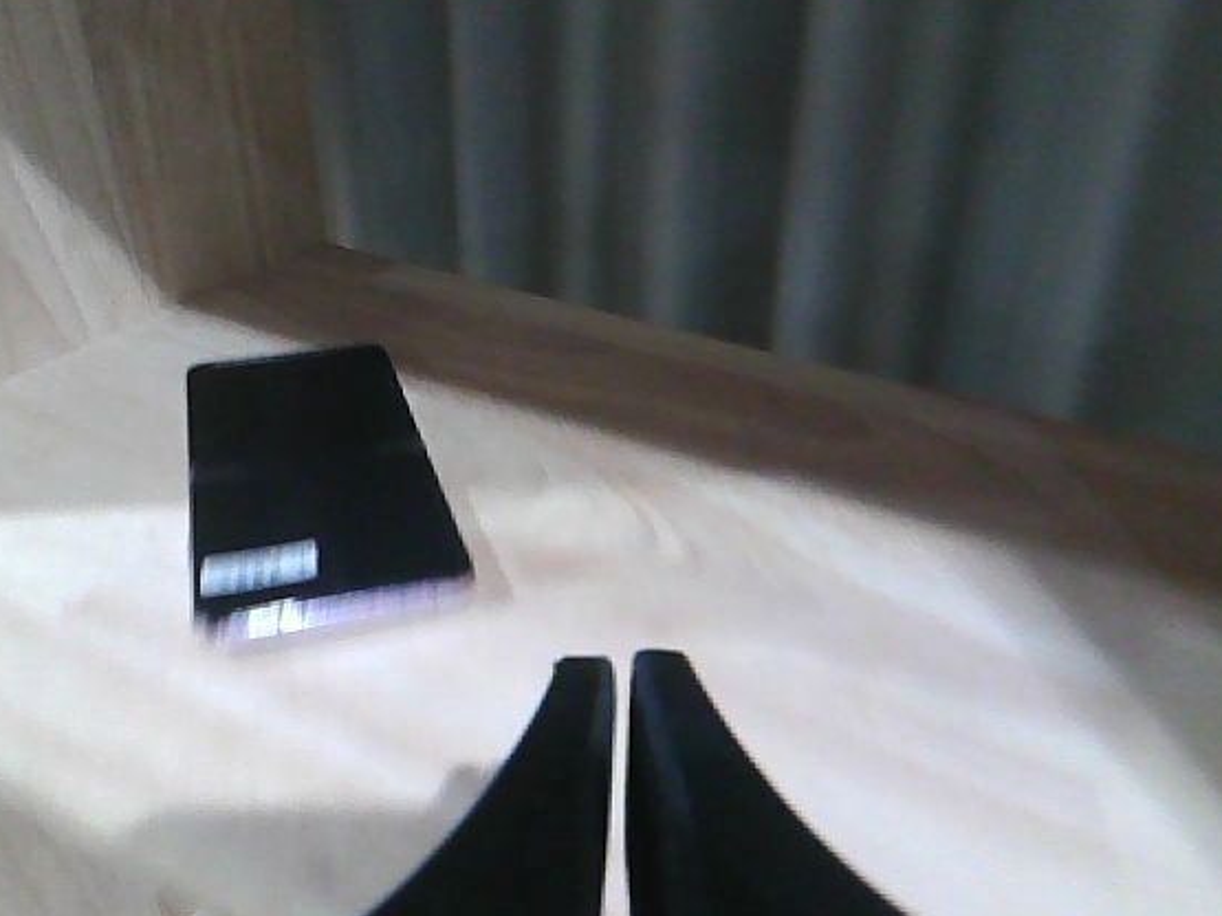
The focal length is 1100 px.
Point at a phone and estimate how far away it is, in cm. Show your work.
Position in the image: (315, 492)
Endpoints: (191, 507), (437, 474)
Size in the image = √((437 − 191)² + (507 − 474)²) = 248 px
Actual size ≈ 7.9 cm
Depth = focal length × actual size / size in the image = 1100 × 7.9 / 248 = 35.0 cm
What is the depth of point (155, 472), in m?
0.382
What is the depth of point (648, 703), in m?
0.103
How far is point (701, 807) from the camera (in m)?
0.085
